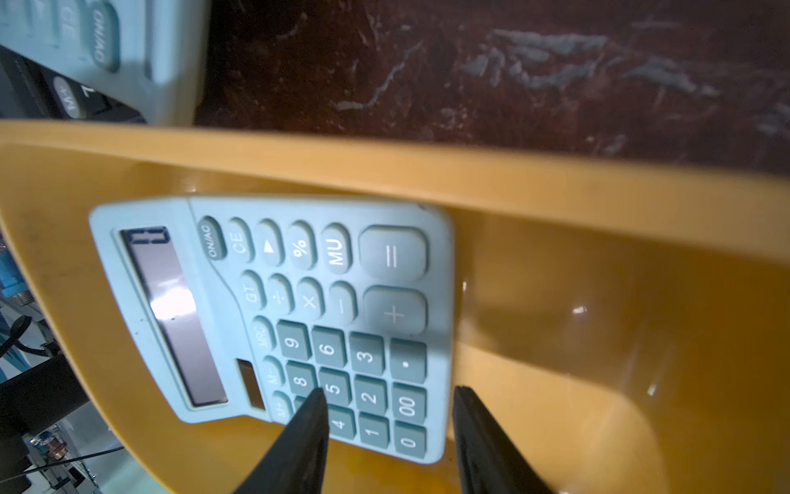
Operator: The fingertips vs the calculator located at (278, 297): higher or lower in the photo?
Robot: lower
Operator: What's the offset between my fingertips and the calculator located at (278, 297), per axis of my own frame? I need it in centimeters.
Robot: 4.6 centimetres to the left, 1.8 centimetres up, 3.0 centimetres forward
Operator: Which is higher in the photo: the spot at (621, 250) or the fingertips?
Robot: the spot at (621, 250)
